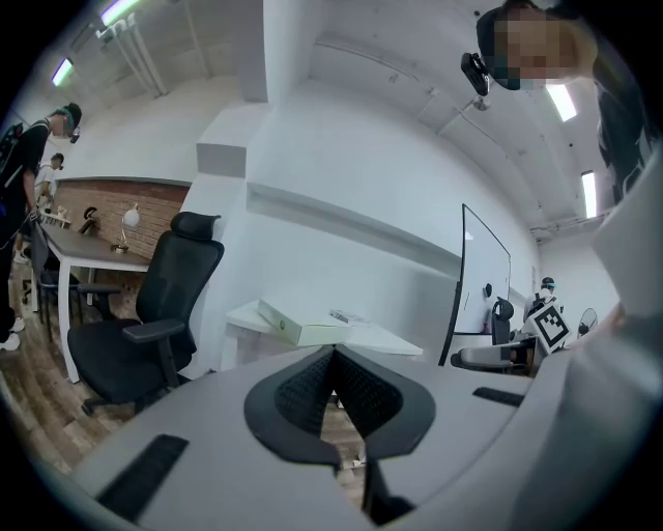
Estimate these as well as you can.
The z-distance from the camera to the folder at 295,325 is 40.5 centimeters.
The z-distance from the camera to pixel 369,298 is 119.3 centimeters.
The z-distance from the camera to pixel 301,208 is 115.1 centimeters.
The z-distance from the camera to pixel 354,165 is 111.5 centimeters.
